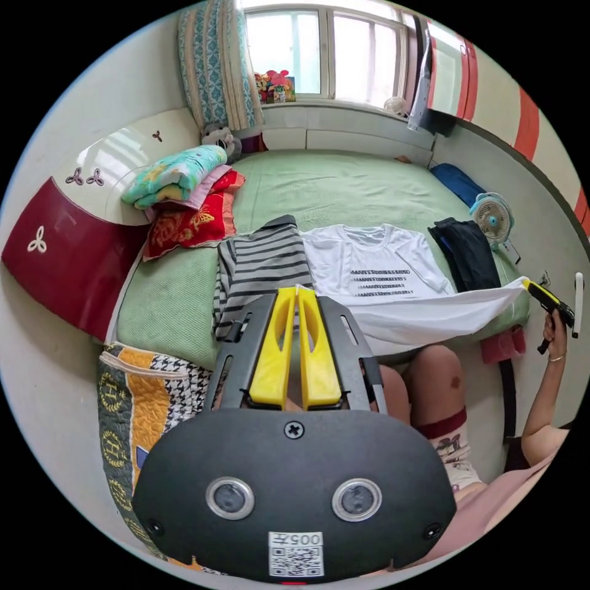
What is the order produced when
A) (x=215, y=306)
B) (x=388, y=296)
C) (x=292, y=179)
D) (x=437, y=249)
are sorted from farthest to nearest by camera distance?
(x=292, y=179)
(x=437, y=249)
(x=388, y=296)
(x=215, y=306)

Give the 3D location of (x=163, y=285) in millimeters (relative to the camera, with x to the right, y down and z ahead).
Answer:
(-586, -59, 619)

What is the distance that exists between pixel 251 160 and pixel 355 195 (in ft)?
3.623

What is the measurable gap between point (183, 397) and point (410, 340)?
0.791 metres

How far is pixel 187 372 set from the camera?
480 mm

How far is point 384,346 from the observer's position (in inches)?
20.47

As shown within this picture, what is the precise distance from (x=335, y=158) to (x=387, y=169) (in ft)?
1.668

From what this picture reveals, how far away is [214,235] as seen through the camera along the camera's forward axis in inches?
28.74

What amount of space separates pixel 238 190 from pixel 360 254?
35.98 inches

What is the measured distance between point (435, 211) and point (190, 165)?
148.0 cm

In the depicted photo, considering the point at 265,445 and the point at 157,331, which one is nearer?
the point at 265,445

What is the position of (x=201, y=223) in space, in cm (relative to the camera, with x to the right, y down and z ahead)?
(-45.5, -36.0, 70.4)

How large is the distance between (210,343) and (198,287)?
238mm

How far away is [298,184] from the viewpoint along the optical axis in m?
0.990

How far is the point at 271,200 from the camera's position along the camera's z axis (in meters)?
0.900

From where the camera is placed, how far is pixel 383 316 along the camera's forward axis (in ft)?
1.803

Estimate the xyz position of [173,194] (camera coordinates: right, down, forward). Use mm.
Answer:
(-566, -475, 577)

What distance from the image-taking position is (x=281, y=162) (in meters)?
1.231

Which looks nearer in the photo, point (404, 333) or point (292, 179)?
point (404, 333)

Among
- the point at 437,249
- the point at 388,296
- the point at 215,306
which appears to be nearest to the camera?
the point at 215,306

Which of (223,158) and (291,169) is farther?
(291,169)

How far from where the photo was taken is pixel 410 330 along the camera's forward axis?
524 mm

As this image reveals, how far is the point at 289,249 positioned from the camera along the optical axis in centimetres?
60.9
